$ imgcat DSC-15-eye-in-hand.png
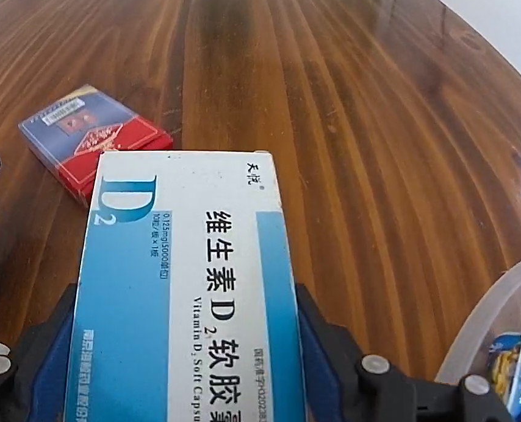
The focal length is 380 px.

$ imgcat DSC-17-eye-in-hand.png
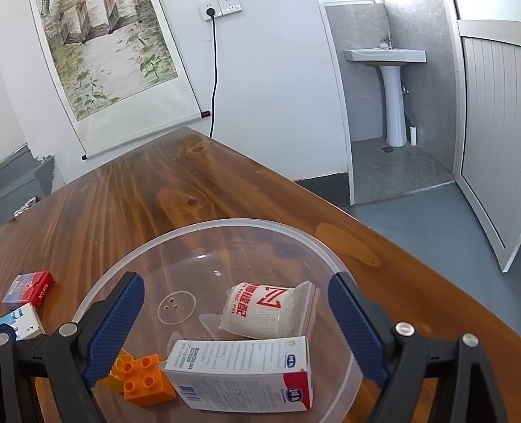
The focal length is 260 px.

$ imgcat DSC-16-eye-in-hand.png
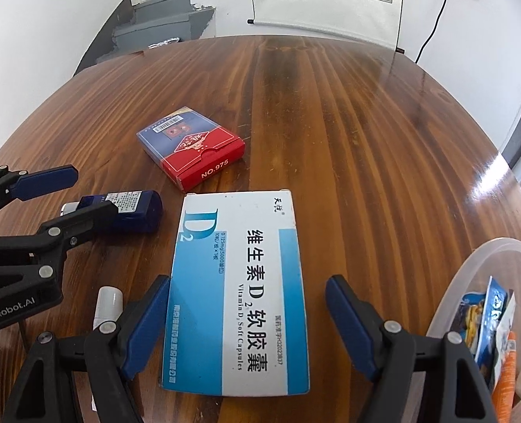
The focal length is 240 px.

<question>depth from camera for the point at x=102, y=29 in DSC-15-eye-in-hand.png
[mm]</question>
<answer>334</answer>
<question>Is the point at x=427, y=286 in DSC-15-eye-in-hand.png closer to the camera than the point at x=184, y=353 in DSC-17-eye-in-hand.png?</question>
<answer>no</answer>
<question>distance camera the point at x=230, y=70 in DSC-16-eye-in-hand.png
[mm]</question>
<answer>323</answer>
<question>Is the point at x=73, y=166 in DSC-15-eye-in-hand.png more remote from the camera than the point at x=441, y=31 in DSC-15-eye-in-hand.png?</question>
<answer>no</answer>
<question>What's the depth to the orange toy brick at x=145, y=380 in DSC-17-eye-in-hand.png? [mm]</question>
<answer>133</answer>
